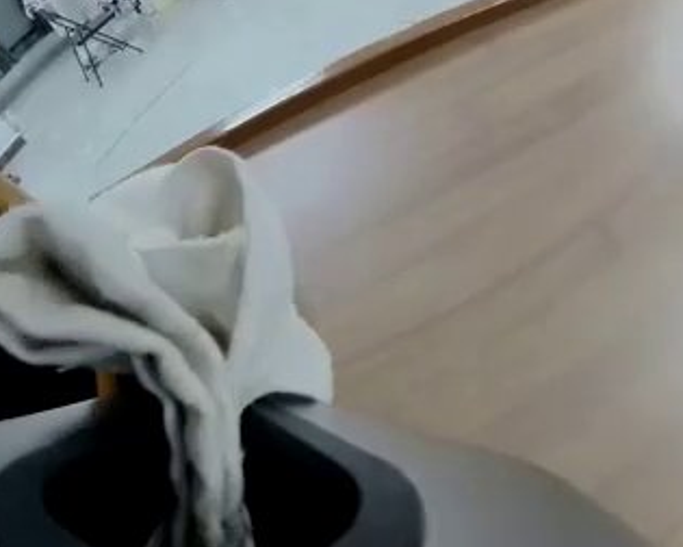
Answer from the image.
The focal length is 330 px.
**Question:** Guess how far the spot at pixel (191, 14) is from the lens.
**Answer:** approximately 2.094 meters

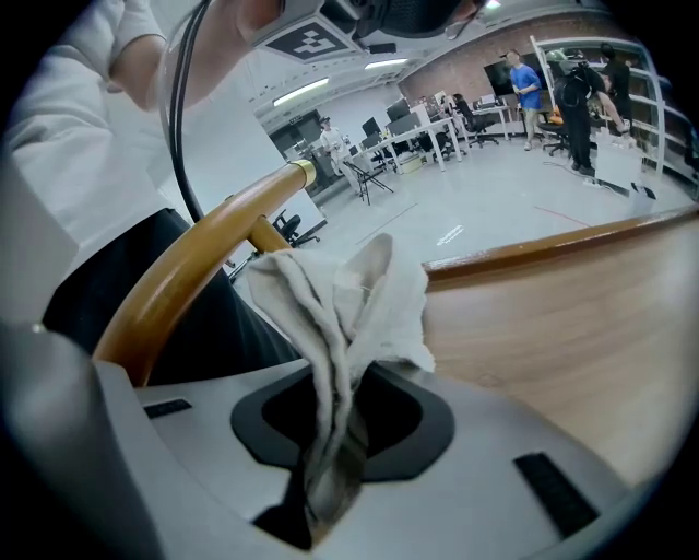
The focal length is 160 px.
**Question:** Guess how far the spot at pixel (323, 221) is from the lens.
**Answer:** approximately 3.038 meters

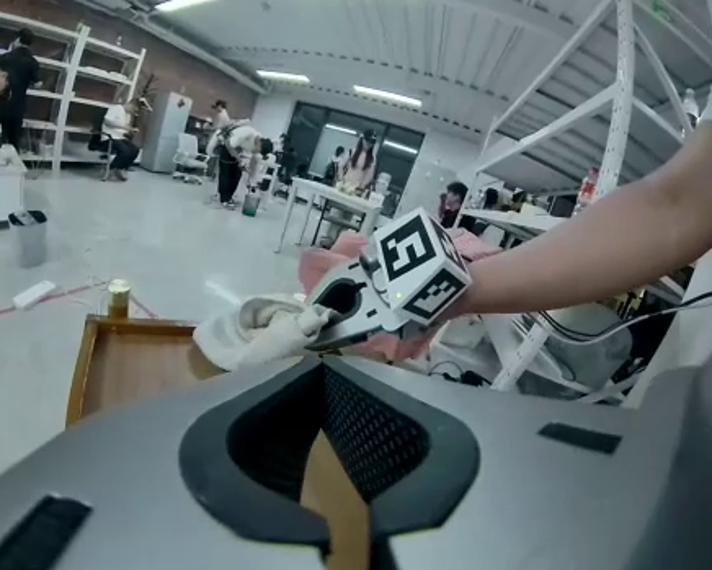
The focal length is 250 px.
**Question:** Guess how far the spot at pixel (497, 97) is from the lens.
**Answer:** approximately 2.855 meters

